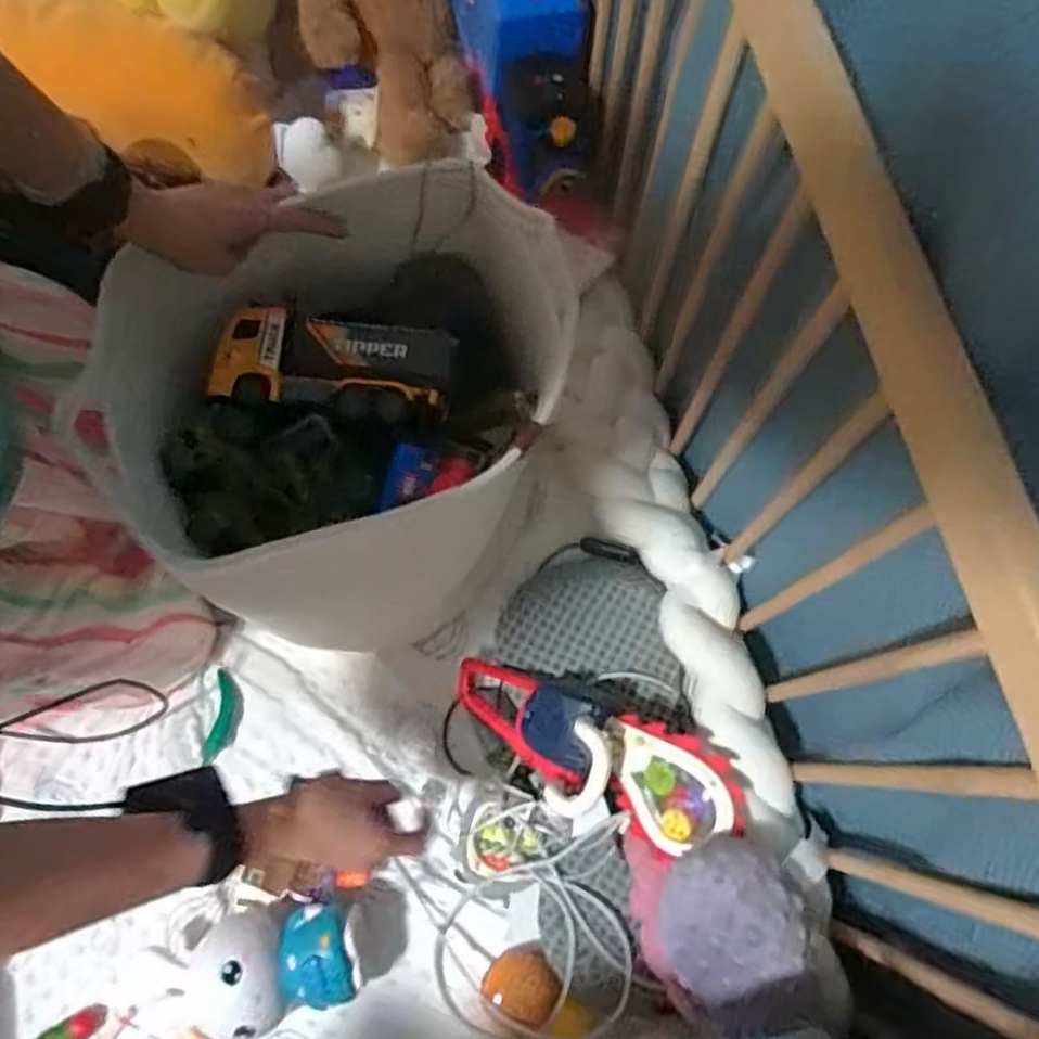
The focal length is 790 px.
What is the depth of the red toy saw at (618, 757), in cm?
72.7
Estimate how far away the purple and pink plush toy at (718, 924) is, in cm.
63.1
